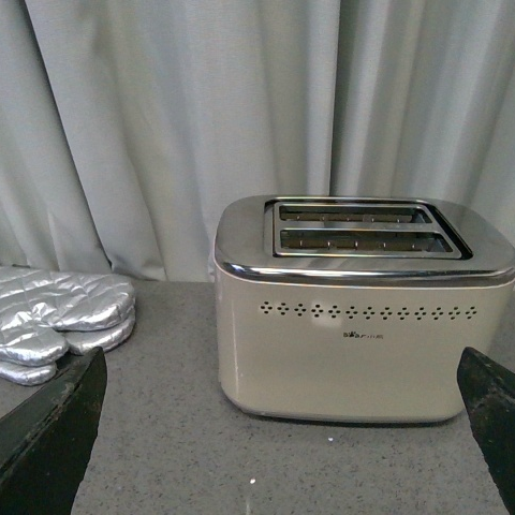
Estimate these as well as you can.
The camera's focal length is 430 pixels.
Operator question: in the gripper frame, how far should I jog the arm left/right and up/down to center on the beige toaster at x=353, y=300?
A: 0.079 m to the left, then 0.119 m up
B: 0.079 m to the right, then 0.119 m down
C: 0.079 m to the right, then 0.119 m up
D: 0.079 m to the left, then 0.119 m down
B: 0.079 m to the right, then 0.119 m down
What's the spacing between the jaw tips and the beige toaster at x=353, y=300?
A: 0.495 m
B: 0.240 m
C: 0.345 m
B: 0.240 m
